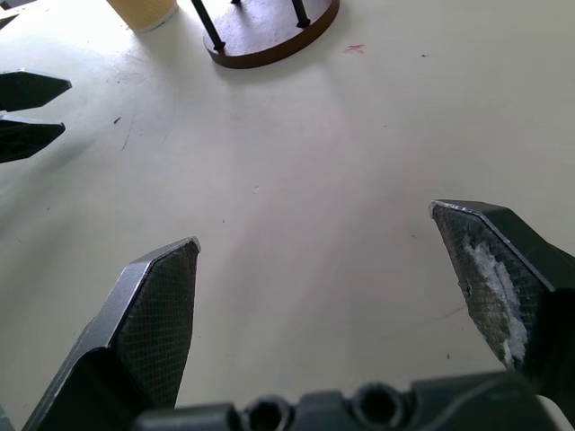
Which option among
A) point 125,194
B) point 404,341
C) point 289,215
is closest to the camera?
point 404,341

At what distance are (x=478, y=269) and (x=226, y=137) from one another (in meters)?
0.161

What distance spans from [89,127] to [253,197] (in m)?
0.181

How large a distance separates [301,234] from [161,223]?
0.080 meters

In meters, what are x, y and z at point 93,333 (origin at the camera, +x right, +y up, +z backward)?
(-0.033, -0.021, -0.061)

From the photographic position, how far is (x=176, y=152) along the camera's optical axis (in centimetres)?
21.7

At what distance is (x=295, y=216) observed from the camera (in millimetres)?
158

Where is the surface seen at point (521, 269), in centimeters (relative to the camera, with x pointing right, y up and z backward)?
(4.2, -1.0, -6.2)

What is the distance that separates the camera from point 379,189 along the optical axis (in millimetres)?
149

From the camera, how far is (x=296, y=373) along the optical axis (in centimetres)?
11.6

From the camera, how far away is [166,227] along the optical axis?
0.599 feet

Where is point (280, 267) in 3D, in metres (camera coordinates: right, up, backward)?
(-0.001, -0.021, -0.144)

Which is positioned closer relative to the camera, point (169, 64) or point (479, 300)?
point (479, 300)

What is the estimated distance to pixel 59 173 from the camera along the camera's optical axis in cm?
25.2

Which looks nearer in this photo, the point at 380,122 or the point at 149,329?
the point at 149,329

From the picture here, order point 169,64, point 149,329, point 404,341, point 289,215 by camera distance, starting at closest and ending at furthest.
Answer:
point 149,329 < point 404,341 < point 289,215 < point 169,64

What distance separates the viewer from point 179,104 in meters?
0.247

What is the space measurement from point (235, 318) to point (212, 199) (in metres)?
0.070

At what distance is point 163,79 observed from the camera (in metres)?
0.278

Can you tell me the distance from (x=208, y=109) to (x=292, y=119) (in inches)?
2.60

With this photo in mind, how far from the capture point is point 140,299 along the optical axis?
68 mm

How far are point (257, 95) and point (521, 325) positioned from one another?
0.629 ft

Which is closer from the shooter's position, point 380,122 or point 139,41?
point 380,122
